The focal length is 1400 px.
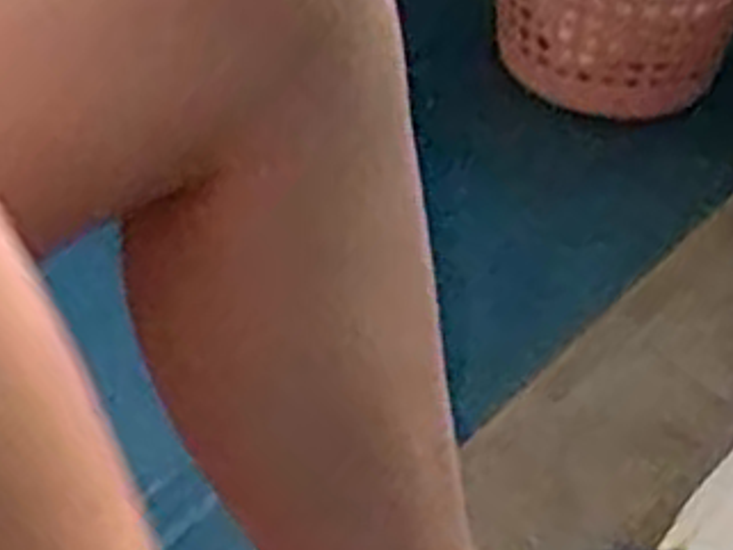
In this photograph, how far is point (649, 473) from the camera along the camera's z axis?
32.71 inches

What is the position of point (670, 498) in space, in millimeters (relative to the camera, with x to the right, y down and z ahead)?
(179, 132, 815)

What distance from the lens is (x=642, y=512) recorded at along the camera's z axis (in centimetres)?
80.7

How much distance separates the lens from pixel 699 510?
2.616 feet

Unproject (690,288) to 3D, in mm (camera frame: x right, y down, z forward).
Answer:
(220, 9, 938)

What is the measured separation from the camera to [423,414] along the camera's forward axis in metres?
0.51

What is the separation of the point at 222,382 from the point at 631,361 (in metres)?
0.42

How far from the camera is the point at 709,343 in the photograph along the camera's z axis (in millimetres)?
903

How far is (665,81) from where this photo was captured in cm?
112.7

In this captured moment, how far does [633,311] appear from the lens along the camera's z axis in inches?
36.48

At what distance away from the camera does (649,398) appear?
2.863 ft

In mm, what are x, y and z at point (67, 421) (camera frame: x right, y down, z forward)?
(-65, 32, 306)

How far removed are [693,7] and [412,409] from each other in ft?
2.19

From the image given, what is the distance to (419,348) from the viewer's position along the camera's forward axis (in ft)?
1.64
